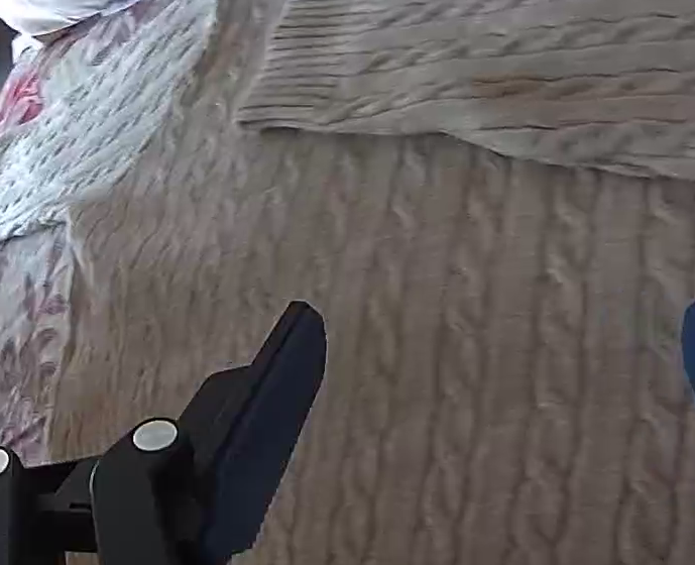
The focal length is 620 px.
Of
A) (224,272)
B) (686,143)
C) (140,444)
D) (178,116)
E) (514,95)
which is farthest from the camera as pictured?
(178,116)

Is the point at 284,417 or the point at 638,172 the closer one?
the point at 284,417

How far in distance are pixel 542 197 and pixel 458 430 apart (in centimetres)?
7.6

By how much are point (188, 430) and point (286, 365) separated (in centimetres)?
2.2

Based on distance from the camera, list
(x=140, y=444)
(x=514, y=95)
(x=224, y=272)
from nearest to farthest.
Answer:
(x=140, y=444) → (x=514, y=95) → (x=224, y=272)

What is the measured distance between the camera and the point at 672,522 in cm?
13.5

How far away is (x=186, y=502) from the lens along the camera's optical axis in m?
0.079

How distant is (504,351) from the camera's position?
0.577ft

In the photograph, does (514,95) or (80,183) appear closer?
(514,95)

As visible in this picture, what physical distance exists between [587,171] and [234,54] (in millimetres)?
214

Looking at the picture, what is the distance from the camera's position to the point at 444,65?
8.90 inches

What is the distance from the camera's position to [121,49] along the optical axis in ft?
1.404

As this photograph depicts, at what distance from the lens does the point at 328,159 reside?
0.246 metres

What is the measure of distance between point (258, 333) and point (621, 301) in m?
0.134

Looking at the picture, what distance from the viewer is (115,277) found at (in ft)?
0.995

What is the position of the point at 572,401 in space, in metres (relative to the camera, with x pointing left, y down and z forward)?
(-0.059, 0.034, 0.159)

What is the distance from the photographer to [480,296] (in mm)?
186

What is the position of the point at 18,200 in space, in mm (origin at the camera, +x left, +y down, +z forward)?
(268, -50, 449)

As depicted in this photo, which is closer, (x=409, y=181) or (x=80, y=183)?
(x=409, y=181)

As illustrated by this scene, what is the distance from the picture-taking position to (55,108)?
471mm

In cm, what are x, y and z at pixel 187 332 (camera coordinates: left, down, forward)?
(6.9, 2.3, 26.2)

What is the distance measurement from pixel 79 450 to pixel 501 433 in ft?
0.706

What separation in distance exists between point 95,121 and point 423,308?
1.031 feet
